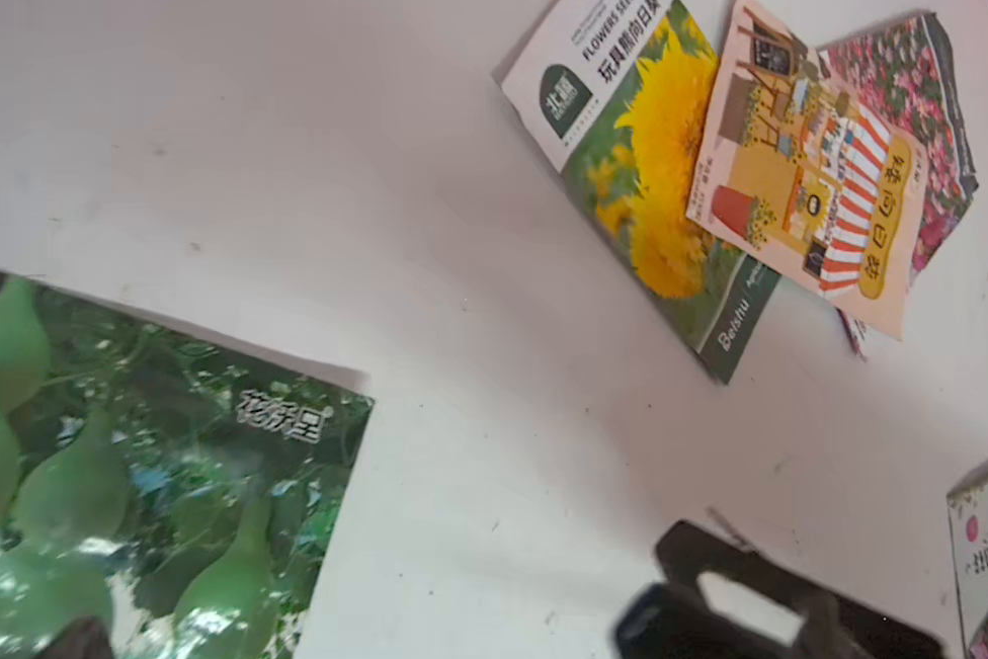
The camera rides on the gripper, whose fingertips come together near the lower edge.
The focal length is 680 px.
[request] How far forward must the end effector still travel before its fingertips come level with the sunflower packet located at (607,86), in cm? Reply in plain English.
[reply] Looking down the gripper's axis, the fingertips are behind the sunflower packet located at (607,86) by 22.8 cm.
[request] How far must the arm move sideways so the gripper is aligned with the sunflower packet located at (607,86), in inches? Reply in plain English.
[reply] The left/right gap between the gripper fingers and the sunflower packet located at (607,86) measures 2.8 in to the right.
